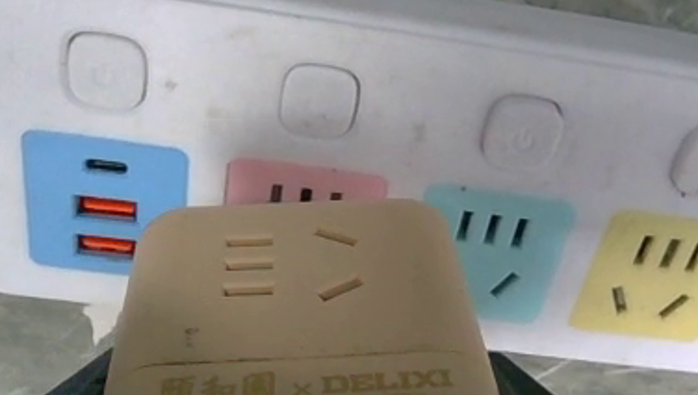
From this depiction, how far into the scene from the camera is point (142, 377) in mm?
108

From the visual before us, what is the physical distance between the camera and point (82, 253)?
0.180 metres

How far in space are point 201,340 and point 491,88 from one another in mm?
80

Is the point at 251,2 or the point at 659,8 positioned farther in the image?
the point at 659,8

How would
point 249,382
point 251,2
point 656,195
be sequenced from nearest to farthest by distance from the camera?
point 249,382 < point 251,2 < point 656,195

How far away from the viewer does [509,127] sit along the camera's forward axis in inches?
6.47

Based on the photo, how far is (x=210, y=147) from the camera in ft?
0.547

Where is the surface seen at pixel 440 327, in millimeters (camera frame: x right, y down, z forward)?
(13, 19, 117)

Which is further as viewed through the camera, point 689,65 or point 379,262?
point 689,65

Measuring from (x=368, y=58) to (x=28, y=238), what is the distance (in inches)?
3.33

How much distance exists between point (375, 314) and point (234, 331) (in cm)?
2.1

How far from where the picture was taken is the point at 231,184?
17.1cm

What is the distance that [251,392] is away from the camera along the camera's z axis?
0.106m

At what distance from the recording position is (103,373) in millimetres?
123

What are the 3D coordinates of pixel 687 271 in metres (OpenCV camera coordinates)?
(0.078, 0.017, 0.185)

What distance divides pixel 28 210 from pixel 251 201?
48mm

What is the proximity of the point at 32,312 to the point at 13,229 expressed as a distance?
59 mm

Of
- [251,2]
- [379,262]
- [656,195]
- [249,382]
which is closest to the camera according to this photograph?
[249,382]

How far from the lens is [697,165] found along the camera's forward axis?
17.0 centimetres

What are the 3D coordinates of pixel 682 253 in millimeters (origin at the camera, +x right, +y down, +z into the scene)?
(76, 13, 182)

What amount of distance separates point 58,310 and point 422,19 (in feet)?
0.441

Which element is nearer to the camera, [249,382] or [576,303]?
[249,382]

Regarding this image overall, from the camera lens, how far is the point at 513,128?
0.165 metres
